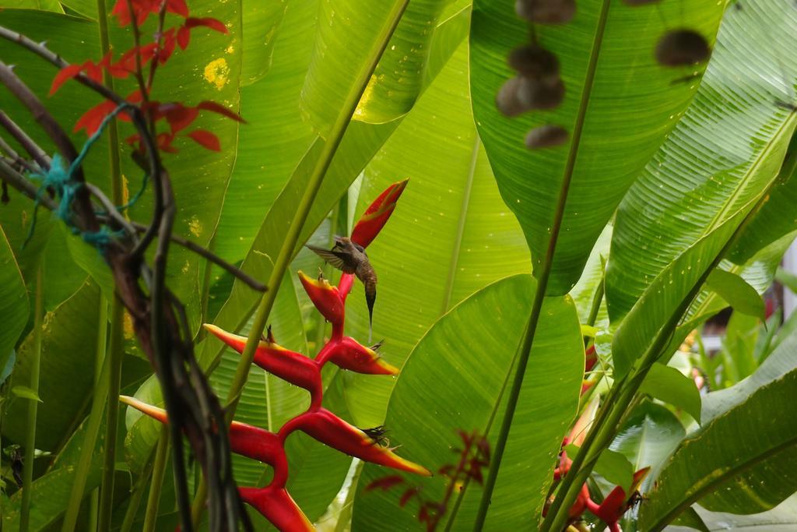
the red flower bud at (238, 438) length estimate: 0.2 meters.
